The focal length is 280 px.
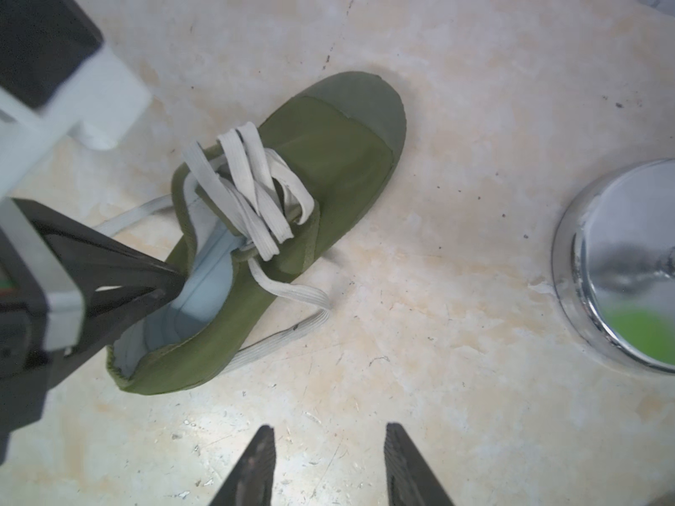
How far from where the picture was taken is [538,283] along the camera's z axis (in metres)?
0.225

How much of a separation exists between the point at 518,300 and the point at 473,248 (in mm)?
51

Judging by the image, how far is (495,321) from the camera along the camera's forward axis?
223mm

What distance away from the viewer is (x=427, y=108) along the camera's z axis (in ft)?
0.798

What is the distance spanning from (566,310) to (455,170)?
131mm

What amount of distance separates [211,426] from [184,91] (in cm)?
26.8

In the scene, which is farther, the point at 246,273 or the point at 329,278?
the point at 329,278

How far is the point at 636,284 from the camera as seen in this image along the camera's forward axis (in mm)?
203

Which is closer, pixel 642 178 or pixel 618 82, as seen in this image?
pixel 642 178

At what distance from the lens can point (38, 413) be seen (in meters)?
0.096

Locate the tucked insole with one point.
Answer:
(202, 281)

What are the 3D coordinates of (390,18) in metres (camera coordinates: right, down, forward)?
(0.045, -0.187, 0.253)

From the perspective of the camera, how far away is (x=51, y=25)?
7.2cm

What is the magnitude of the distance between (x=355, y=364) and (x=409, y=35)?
0.262 m

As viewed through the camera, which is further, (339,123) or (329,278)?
(329,278)

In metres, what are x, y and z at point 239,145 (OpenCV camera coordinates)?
(-0.052, -0.052, 0.150)

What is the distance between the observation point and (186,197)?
16.0cm

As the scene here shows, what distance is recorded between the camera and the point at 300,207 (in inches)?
6.59
